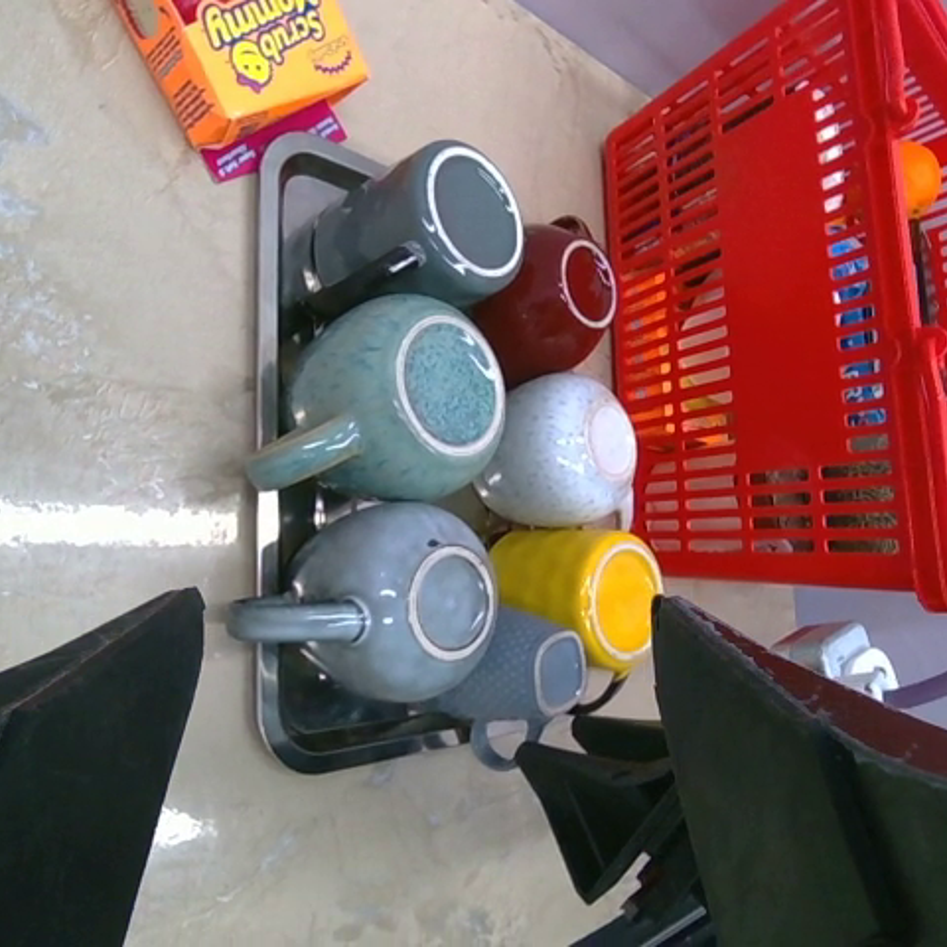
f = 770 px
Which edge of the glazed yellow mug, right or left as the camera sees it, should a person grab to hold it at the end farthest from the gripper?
Right.
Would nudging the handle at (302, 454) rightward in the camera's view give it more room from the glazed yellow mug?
No.
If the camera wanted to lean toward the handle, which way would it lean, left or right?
Left.
